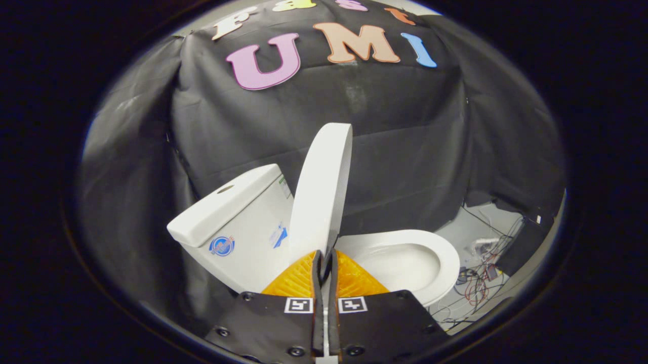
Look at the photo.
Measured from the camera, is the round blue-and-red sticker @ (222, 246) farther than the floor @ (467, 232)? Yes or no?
no
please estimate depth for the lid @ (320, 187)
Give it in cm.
13.4cm
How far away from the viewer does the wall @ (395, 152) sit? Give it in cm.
67.2cm
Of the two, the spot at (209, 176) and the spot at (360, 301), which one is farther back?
the spot at (209, 176)
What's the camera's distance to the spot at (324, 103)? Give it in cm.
54.8cm
